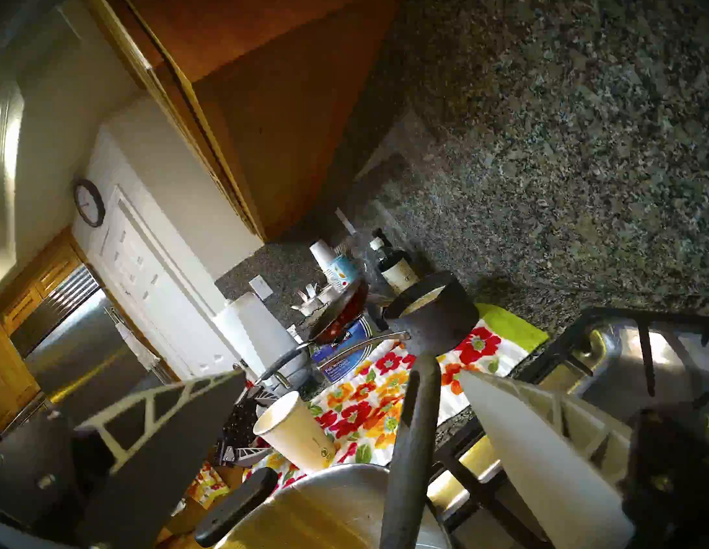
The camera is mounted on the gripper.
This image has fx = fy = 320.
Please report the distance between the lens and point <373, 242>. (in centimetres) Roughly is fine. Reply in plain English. Point <373, 242> appears at a camera distance of 79 cm.
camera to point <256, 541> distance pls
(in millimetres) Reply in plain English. The camera is separated from point <256, 541> by 197 mm.
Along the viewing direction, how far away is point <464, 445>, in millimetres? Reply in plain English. The distance between the lens and point <464, 445> is 299 mm.
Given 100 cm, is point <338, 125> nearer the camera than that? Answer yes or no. yes
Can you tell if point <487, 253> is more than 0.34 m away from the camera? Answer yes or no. yes
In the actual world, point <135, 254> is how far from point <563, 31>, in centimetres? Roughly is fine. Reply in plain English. The real-world distance between point <135, 254> and point <563, 31> is approximately 205 cm.
